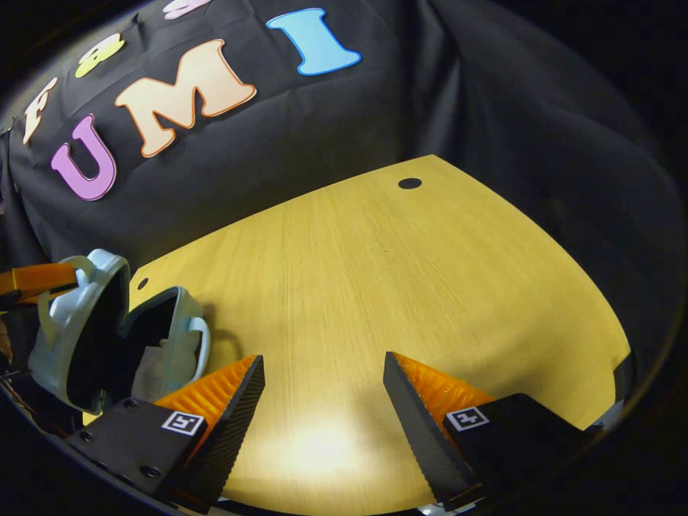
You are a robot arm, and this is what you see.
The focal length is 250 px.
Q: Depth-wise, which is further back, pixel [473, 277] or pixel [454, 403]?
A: Pixel [473, 277]
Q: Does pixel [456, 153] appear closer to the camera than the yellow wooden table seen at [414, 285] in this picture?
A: Nope
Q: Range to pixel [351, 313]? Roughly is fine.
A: 13 inches
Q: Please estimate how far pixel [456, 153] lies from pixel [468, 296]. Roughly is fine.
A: 23 inches
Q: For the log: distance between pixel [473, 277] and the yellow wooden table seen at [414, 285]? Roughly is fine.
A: 3 inches
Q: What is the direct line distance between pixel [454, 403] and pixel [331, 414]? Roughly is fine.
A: 8 inches
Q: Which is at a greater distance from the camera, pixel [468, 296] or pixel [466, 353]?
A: Pixel [468, 296]
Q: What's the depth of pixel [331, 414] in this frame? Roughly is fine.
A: 9 inches
